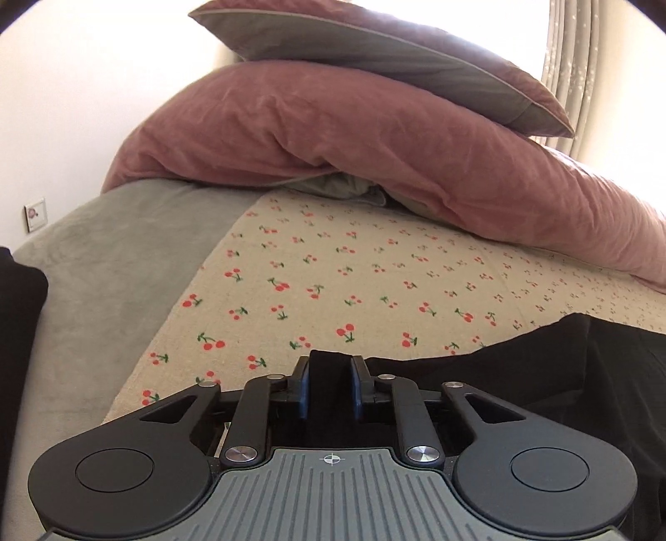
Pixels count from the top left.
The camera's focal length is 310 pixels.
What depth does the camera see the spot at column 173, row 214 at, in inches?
About 11.6 inches

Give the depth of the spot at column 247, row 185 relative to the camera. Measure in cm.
About 38.3 centimeters

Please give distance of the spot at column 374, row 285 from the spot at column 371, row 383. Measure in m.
About 0.166 meters

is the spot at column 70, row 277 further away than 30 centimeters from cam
No

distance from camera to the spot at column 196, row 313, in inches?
About 7.8 inches

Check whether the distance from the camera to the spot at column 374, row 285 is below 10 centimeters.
No

